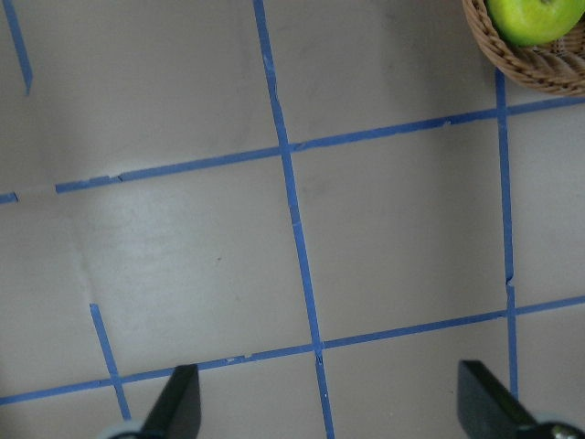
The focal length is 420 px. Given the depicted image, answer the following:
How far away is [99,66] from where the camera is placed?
1.399 feet

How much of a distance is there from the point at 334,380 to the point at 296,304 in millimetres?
112

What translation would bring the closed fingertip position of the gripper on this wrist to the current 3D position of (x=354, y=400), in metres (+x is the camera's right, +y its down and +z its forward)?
(0.060, 0.170, 0.370)

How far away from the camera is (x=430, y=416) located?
54.0 centimetres

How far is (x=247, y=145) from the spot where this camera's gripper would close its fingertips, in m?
0.327

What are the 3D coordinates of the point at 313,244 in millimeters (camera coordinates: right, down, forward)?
(17, 32, 480)

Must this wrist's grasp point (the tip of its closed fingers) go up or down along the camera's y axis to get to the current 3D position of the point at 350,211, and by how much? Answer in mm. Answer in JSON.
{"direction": "up", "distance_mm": 65}

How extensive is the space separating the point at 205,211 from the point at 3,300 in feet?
0.841

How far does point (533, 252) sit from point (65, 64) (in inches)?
21.69

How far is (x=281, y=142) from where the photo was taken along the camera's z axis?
451mm

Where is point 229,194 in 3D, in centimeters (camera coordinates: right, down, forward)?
(-7.5, -2.4, 46.2)

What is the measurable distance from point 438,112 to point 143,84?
30.9 cm

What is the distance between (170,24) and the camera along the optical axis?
420mm

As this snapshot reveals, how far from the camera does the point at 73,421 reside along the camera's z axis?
52.1cm

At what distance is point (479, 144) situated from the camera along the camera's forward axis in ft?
1.511

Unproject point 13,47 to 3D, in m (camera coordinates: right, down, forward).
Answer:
(-0.285, -0.170, 0.419)

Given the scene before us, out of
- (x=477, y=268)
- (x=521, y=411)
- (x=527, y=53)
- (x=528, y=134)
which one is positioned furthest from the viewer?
(x=477, y=268)

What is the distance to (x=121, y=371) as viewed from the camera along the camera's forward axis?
50.7cm

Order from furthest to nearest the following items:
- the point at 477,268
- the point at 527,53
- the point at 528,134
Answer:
the point at 477,268 → the point at 528,134 → the point at 527,53

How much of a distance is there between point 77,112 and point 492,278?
0.496 m

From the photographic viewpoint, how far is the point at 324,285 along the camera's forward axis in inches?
19.37

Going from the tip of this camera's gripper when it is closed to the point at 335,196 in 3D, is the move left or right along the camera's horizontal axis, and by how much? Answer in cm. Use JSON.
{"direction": "right", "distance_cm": 3.0}

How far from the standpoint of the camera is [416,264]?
491 mm

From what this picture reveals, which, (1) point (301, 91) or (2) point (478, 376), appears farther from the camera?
(1) point (301, 91)

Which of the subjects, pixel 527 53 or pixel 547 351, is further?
pixel 547 351

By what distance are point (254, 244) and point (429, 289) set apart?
0.212m

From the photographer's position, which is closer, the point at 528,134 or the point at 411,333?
the point at 528,134
